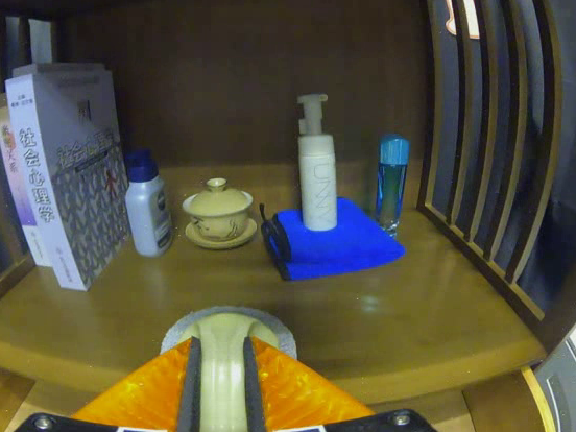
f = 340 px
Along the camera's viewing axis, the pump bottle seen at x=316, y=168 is 15.4 in out.
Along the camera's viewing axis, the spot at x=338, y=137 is 18.2 in out.
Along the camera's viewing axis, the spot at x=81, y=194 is 11.9 in out.
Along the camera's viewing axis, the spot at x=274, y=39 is 15.5 in out.
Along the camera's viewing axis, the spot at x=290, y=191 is 19.3 in out.
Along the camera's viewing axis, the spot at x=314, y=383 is 4.1 in out.
